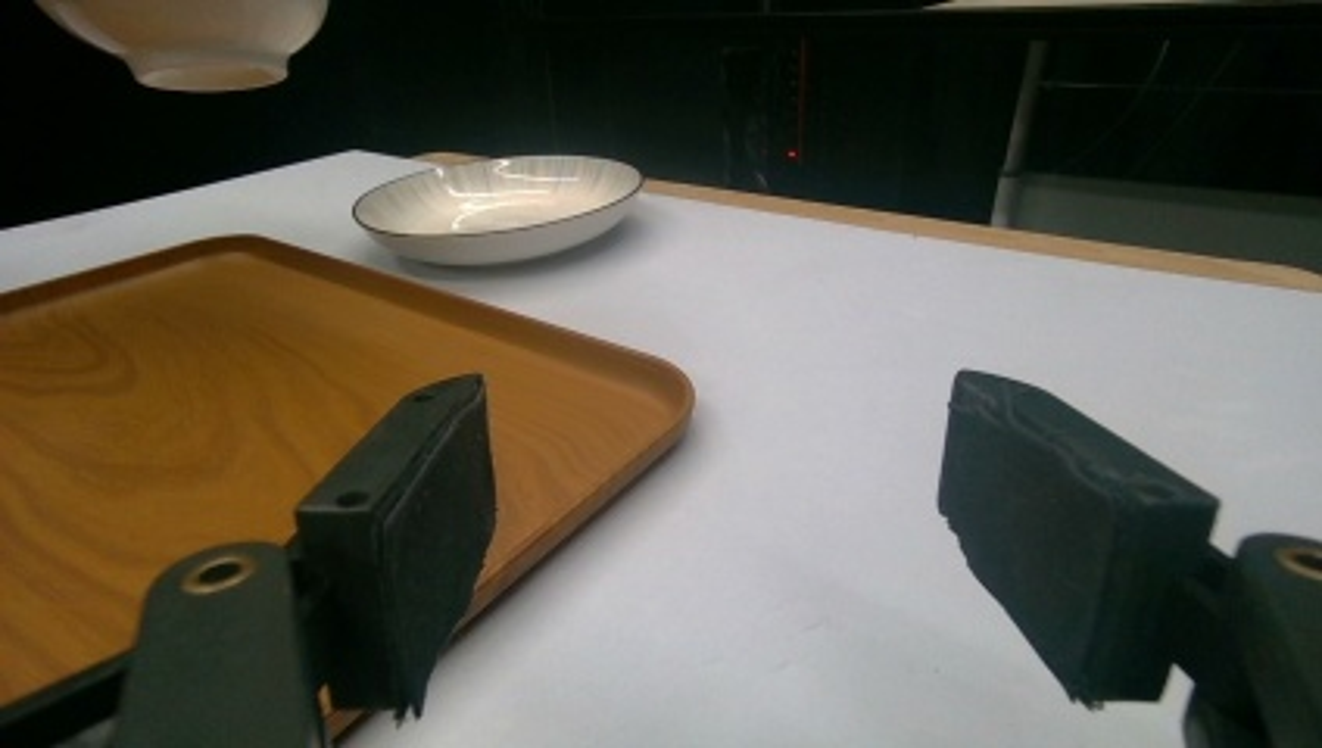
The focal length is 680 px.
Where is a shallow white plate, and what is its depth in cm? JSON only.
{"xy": [500, 204], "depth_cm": 48.7}
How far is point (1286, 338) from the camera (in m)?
0.281
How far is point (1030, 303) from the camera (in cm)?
32.2
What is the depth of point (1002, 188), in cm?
152.8
